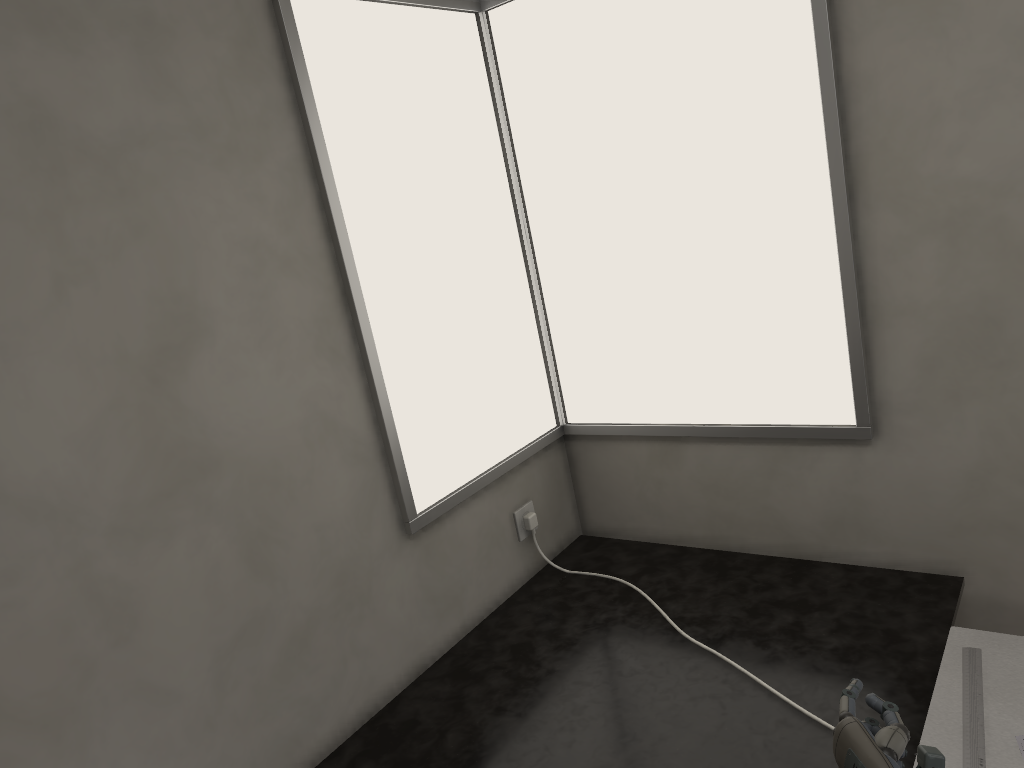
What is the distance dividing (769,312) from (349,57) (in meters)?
1.07

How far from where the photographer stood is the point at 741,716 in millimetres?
1381

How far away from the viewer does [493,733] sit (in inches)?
58.02

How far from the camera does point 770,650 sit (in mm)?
1548

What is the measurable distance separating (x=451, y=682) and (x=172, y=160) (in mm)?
1171

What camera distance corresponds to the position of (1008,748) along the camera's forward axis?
1.14m

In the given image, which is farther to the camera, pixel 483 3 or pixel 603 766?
pixel 483 3

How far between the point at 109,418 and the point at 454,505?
81.4cm

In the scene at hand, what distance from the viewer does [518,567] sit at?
2.03 meters

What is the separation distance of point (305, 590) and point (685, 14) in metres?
1.44

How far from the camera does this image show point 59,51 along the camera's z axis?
1.17 m

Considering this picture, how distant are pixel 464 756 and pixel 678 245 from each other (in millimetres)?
1200

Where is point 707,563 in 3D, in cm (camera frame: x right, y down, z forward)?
(49.1, 45.1, 193.8)

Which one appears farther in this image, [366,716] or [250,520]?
[366,716]

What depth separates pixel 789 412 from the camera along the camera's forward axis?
70.80 inches

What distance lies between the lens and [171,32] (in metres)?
1.31

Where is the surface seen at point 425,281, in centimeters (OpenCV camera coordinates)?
(-19.9, -23.6, 177.4)

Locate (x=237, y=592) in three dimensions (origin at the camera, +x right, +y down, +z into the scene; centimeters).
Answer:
(-49.1, 37.3, 137.8)

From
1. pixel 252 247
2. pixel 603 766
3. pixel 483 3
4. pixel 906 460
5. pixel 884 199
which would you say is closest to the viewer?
pixel 603 766

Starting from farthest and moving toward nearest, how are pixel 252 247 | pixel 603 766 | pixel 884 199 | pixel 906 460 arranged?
1. pixel 906 460
2. pixel 884 199
3. pixel 252 247
4. pixel 603 766

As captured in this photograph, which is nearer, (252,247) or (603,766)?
(603,766)

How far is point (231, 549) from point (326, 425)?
302mm

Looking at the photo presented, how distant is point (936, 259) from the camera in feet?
5.04
